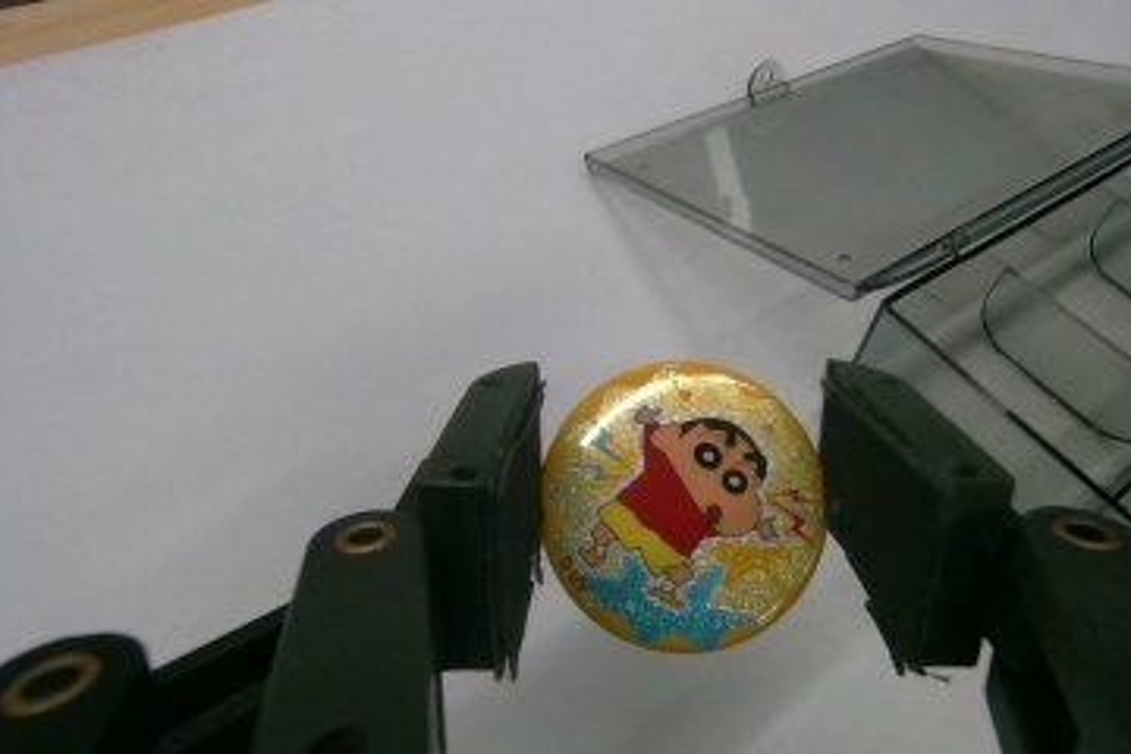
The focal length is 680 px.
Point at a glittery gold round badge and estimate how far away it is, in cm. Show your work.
Position in the image: (683, 526)
Edge pixels: (684, 362), (684, 651)
Size in the image = 651 - 362 = 289 px
Physical size ≈ 3.9 cm
Distance = focal length · physical size / size in the image = 680 · 3.9 / 289 = 9.2 cm
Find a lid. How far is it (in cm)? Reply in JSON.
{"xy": [874, 164], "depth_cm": 25.8}
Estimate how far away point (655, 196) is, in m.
0.240
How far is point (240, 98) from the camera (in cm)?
26.0
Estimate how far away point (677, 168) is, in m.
0.250
